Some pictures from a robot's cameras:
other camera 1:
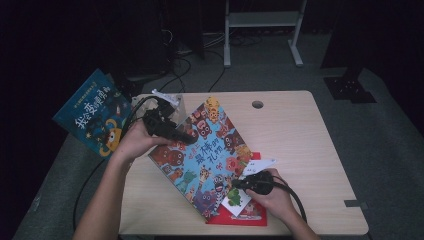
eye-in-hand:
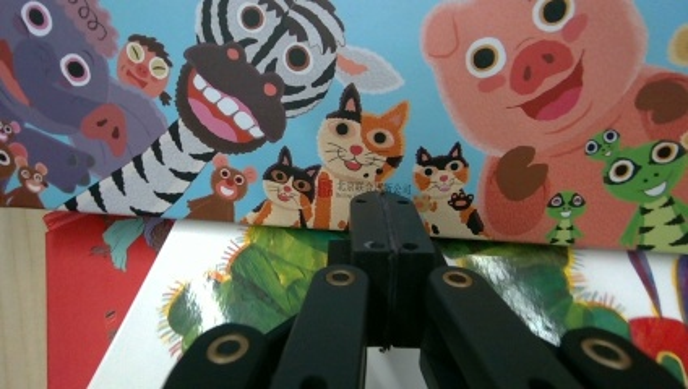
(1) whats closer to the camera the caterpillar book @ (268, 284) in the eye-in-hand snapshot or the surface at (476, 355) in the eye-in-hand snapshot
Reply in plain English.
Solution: Between the surface at (476, 355) in the eye-in-hand snapshot and the caterpillar book @ (268, 284) in the eye-in-hand snapshot, the nearer to the camera turns out to be the surface at (476, 355) in the eye-in-hand snapshot.
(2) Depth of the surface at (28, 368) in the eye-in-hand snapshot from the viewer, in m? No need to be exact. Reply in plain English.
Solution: The surface at (28, 368) in the eye-in-hand snapshot has a depth from the camera of 0.12 metres.
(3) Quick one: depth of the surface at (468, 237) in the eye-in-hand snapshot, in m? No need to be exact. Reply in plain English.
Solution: Seen from the camera, the surface at (468, 237) in the eye-in-hand snapshot lies at a depth of 0.11 metres.
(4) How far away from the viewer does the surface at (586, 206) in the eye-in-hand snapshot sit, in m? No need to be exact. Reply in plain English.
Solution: The scene depth at the surface at (586, 206) in the eye-in-hand snapshot is 0.12 metres.
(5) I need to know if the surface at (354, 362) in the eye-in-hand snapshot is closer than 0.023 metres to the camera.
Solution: no
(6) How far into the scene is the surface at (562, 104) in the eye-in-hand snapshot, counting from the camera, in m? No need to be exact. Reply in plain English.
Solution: The surface at (562, 104) in the eye-in-hand snapshot has a depth from the camera of 0.11 metres.
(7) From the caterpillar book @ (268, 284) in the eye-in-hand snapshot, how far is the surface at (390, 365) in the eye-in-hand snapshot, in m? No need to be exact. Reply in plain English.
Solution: The actual distance between the caterpillar book @ (268, 284) in the eye-in-hand snapshot and the surface at (390, 365) in the eye-in-hand snapshot is close to 0.05 metres.
